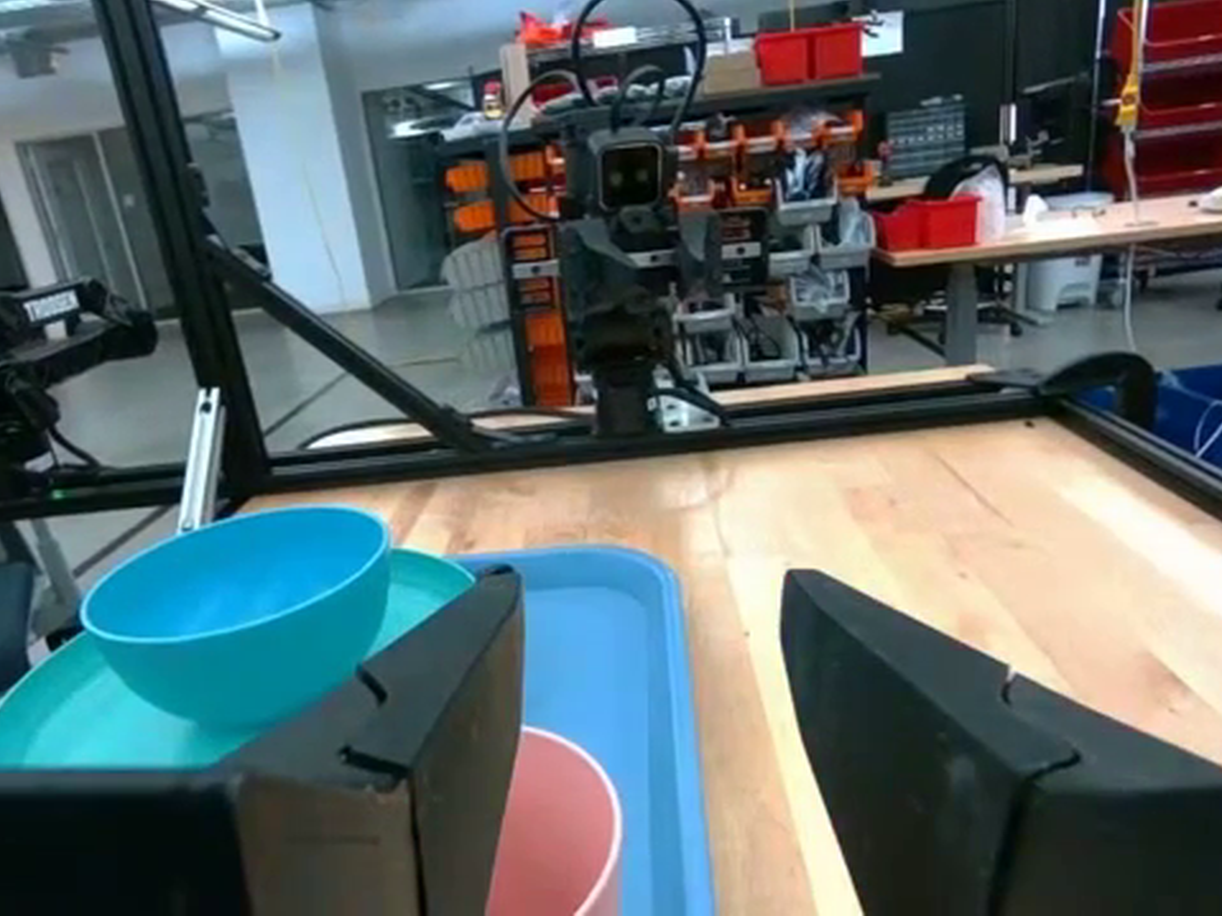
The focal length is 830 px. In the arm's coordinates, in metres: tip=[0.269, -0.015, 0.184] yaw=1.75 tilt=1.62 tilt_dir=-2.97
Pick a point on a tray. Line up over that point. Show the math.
Tray: pixel (608, 664)
Where the gripper would land: below the picture
Error right in the picture: about -0.014 m
Error up in the picture: about 0.288 m
Picture right, in the arm's axes = (cos(yaw), sin(yaw)) = (cos(1.75), sin(1.75)) = (-0.178, 0.984)
Picture up, in the arm's axes = (-sin(yaw), cos(yaw)) = (-0.984, -0.178)
Move = error right * picture right + error up * picture up = -0.014 * (-0.178, 0.984) + 0.288 * (-0.984, -0.178) = (-0.281, -0.065) m
New position = tip + move = (0.269, -0.015) + (-0.281, -0.065) = (-0.012, -0.080) m
Distance to move = sqrt((-0.281)^2 + (-0.065)^2) = 0.288 m
Lined up before moving (within 0.02 m)? 0.288 >= 0.02, so no
